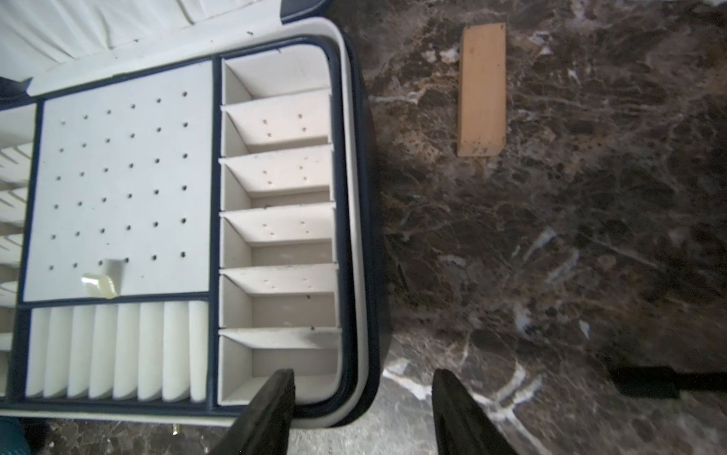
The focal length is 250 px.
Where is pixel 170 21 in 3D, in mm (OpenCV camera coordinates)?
(-105, -110, 141)

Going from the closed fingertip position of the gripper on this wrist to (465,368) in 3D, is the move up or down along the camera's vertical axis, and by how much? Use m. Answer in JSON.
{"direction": "down", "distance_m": 0.021}

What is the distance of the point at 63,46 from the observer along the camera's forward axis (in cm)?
15.2

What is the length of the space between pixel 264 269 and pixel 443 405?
0.266ft

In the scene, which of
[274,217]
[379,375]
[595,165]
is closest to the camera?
[379,375]

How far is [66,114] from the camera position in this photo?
0.15m

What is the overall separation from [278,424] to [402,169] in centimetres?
14.2

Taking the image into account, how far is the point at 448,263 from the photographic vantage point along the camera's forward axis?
15.5 cm

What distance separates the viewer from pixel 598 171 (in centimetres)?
14.6

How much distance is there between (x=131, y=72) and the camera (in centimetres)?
14.4

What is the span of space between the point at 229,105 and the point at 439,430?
158mm

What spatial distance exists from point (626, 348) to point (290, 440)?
0.19 meters

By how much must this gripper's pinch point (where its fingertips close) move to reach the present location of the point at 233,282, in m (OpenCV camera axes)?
(-0.060, -0.029, 0.024)

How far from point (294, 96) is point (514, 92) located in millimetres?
137

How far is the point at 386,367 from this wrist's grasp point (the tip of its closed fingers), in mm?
65

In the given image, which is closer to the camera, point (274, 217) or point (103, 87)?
point (274, 217)

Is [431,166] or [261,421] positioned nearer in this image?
[261,421]

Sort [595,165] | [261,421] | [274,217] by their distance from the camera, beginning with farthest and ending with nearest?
[595,165] > [274,217] > [261,421]

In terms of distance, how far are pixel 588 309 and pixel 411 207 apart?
0.357 ft

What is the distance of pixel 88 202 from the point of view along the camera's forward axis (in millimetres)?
138

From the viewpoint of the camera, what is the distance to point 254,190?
5.48 inches

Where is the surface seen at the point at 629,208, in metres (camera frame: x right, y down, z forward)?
(0.149, -0.013, 0.140)

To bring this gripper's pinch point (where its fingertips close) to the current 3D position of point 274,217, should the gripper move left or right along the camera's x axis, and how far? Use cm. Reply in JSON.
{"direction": "left", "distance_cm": 4.0}

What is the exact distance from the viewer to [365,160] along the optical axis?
0.11 m

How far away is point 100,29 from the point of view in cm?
14.6

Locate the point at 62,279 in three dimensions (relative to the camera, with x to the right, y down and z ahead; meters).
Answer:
(-0.153, 0.021, 0.130)

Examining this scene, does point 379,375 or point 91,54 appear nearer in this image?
point 379,375
